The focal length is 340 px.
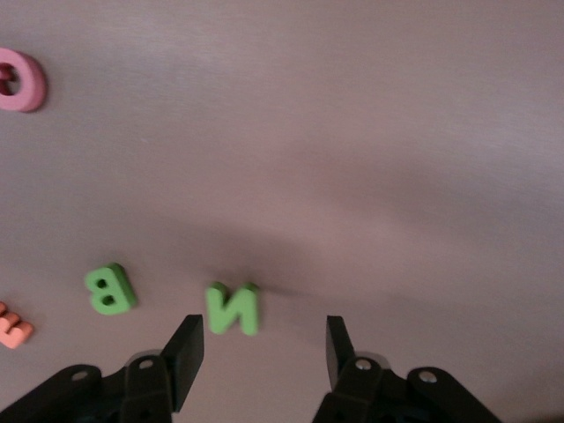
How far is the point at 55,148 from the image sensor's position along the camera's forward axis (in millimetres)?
202

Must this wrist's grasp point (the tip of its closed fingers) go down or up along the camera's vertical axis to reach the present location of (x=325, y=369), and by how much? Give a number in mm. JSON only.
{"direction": "down", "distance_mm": 38}

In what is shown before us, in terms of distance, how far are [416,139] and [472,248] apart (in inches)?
2.74

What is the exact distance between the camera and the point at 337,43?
17.0cm

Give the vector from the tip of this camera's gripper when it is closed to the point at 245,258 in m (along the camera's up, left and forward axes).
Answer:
(0.036, 0.013, 0.043)

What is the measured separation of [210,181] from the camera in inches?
7.73

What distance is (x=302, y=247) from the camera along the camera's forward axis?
0.658ft

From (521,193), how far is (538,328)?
0.272ft

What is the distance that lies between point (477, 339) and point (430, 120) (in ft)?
0.438

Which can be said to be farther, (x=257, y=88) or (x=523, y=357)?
(x=523, y=357)

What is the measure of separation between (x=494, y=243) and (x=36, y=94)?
269 mm

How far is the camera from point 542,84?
0.164 metres

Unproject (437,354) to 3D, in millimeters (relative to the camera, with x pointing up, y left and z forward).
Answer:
(-86, -94, 209)

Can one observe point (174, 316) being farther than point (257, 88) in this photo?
Yes

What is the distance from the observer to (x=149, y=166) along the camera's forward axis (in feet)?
0.651

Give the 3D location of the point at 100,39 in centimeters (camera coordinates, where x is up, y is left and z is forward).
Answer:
(9.5, 9.9, 18.3)

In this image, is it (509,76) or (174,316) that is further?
(174,316)

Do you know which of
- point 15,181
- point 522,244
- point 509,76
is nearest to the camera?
point 509,76

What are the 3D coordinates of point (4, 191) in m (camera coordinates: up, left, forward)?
(0.015, 0.177, 0.214)

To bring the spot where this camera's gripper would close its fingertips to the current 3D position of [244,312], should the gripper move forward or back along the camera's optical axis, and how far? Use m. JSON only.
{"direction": "forward", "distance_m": 0.042}

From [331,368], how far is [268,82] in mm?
141

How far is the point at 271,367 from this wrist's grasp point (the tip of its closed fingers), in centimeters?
7.3

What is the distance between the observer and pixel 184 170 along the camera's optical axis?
19.6 centimetres

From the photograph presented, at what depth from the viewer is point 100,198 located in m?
0.207

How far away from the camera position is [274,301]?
21.2 cm

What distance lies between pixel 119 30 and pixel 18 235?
5.79 inches

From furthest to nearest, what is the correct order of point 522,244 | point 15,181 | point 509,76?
1. point 15,181
2. point 522,244
3. point 509,76
